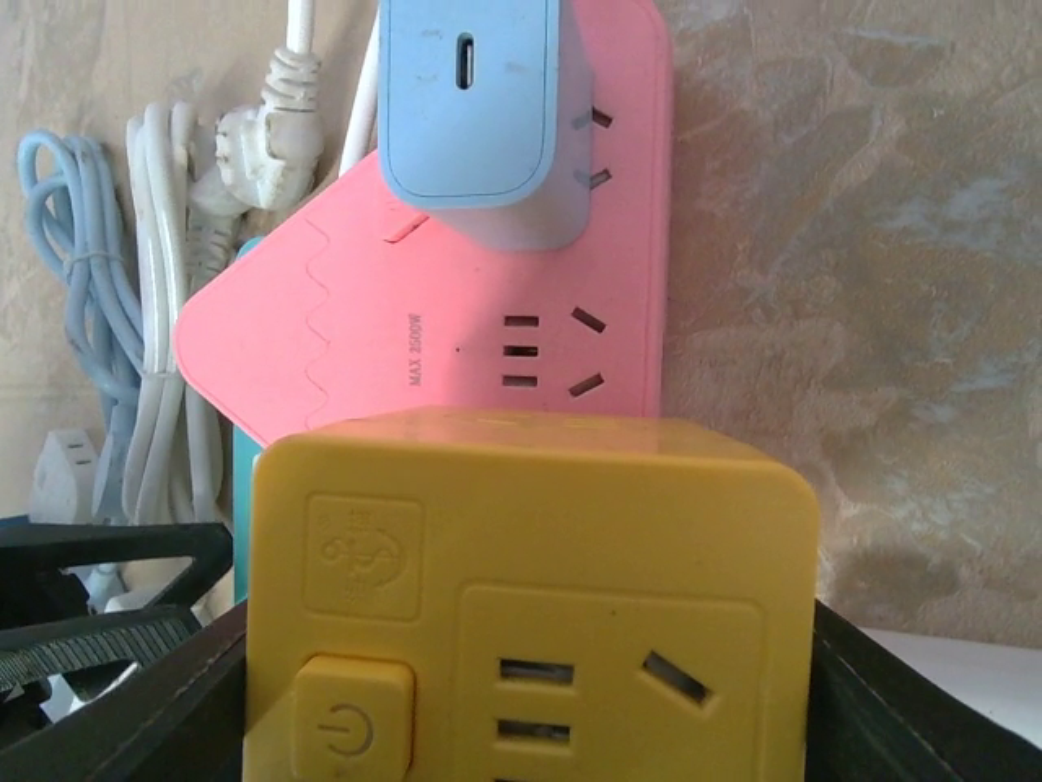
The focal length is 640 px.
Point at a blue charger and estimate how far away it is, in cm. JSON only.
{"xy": [485, 82], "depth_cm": 9.2}
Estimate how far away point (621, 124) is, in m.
0.129
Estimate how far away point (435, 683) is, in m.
0.067
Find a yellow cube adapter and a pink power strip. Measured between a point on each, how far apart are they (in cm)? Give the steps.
Yellow cube adapter: at (497, 595), depth ≈ 6.7 cm
Pink power strip: at (381, 313), depth ≈ 14.2 cm
Offset across the image ≈ 4.8 cm
Depth offset = 14.2 − 6.7 = 7.5 cm
Straight-line distance = √(offset across the image² + depth offset²) = √(4.8² + 7.5²) = 8.9 cm
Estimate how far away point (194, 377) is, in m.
0.154
